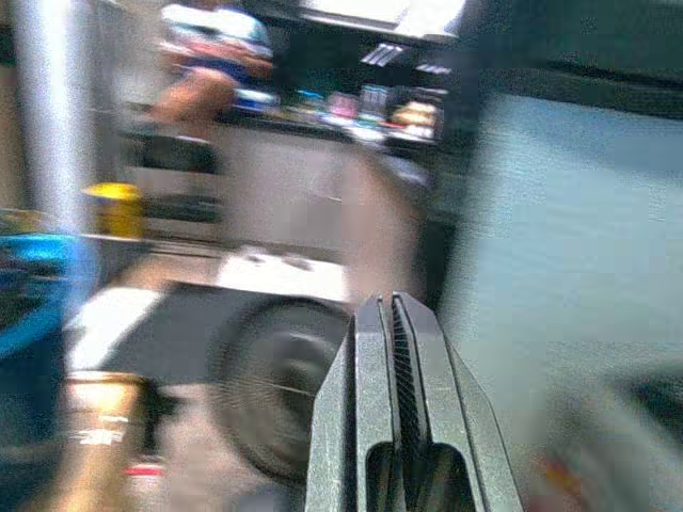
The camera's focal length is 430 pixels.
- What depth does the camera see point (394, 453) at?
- 6.7 cm
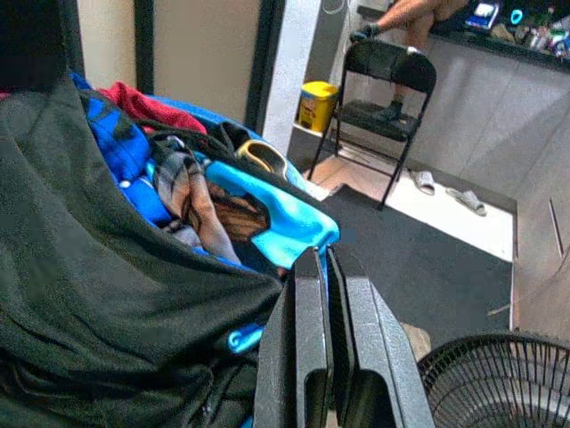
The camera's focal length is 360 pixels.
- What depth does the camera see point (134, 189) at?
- 20.5 cm
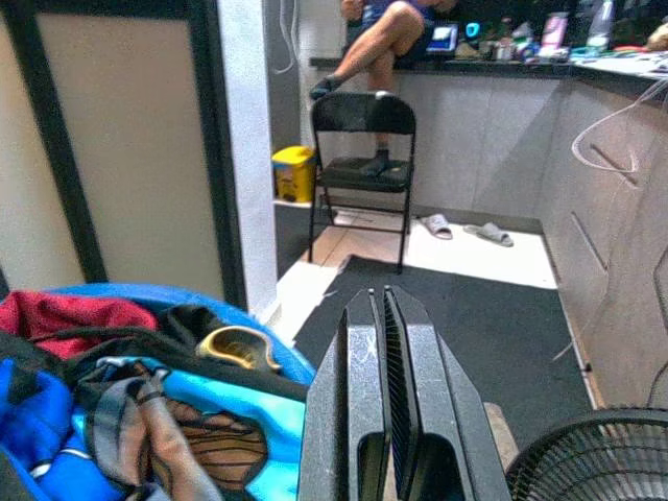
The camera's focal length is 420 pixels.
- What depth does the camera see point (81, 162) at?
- 80.0 cm
